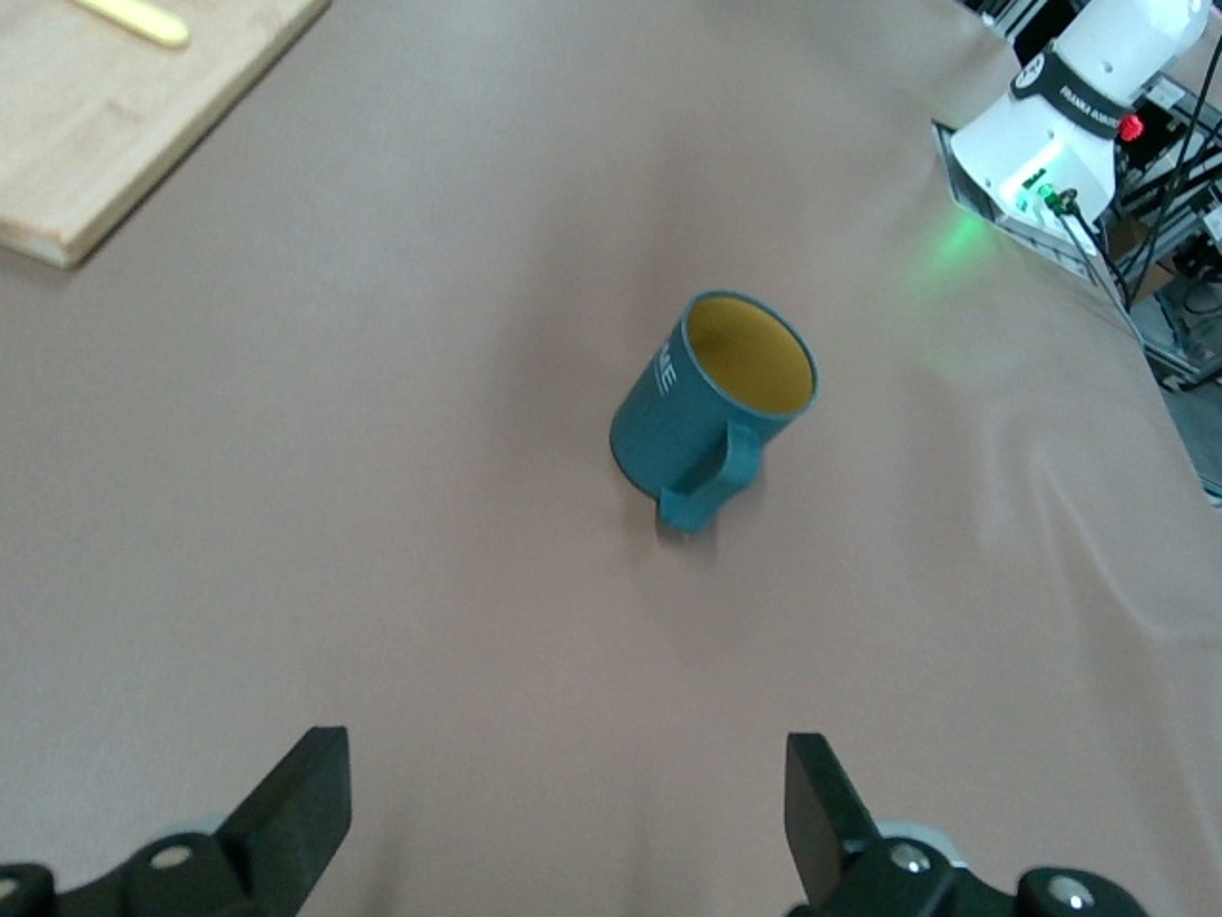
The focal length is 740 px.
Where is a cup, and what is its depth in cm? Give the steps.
Pixel: (684, 421)
Endpoints: (645, 492), (778, 315)
Span in pixels = √((778 - 645)² + (492 - 315)²) = 221 px
Physical span ≈ 12.0 cm
Depth = focal length · physical span / span in pixels = 740 · 12.0 / 221 = 40.2 cm
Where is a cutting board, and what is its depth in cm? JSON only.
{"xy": [104, 106], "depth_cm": 38.3}
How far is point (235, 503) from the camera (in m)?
0.319
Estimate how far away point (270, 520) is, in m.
0.321
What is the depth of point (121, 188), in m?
0.362
